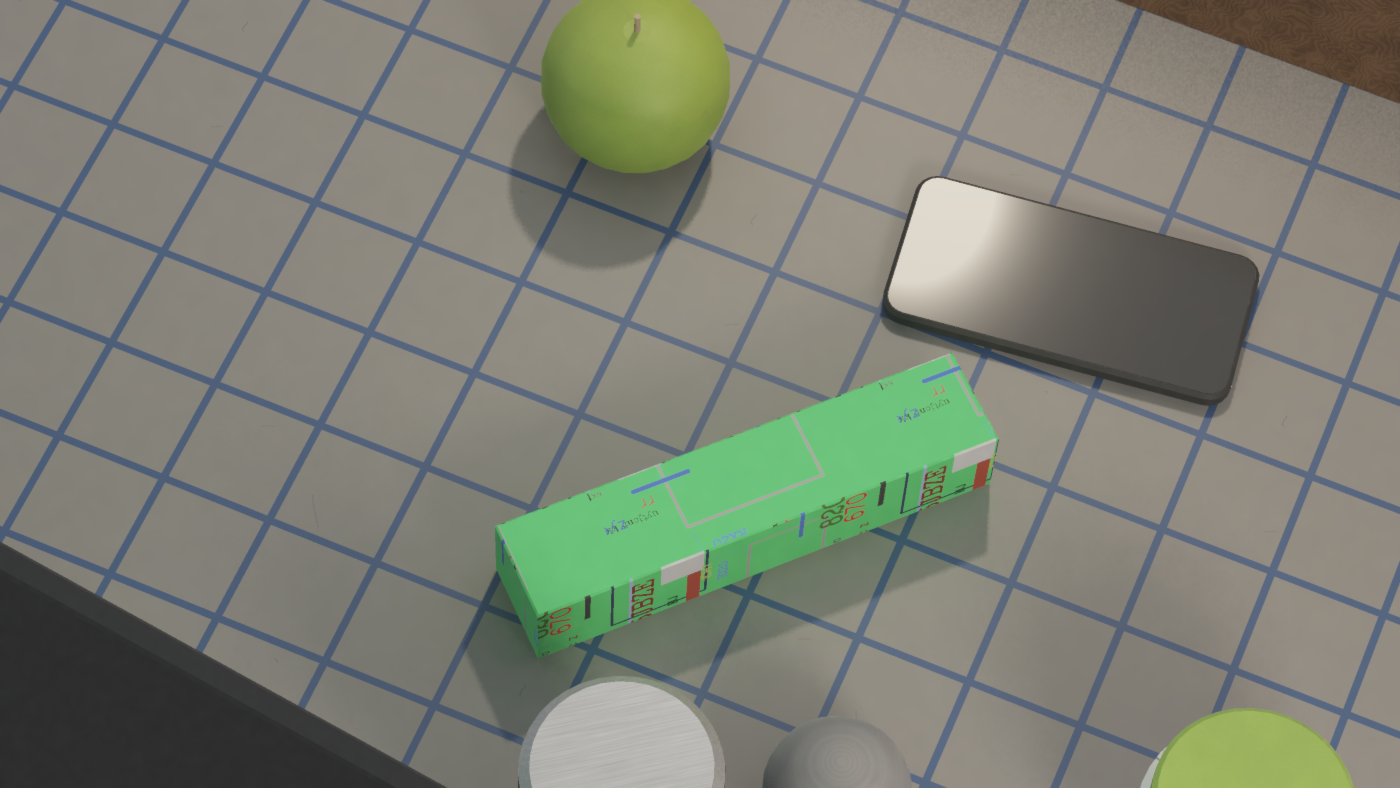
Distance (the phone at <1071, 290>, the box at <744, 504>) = 0.18 m
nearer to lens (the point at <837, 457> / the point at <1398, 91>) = The point at <837, 457>
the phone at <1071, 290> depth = 1.68 m
